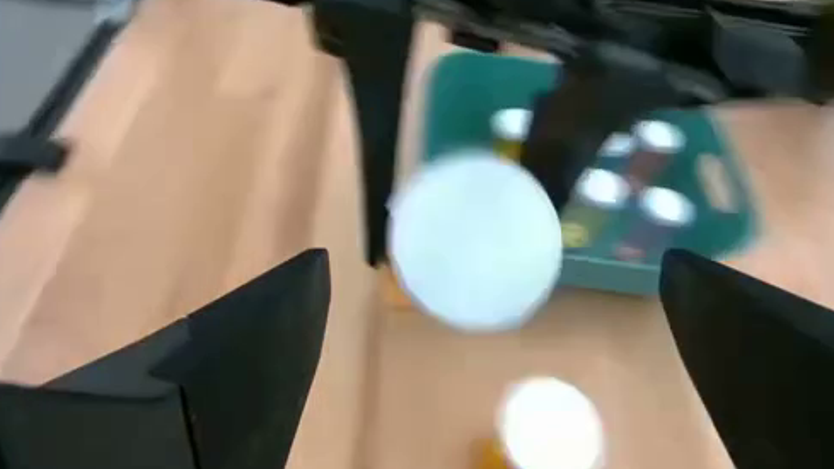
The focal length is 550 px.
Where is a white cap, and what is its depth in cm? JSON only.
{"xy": [474, 220], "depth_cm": 14.2}
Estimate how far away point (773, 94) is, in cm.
16.4
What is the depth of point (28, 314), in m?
0.292
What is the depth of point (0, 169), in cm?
34.4
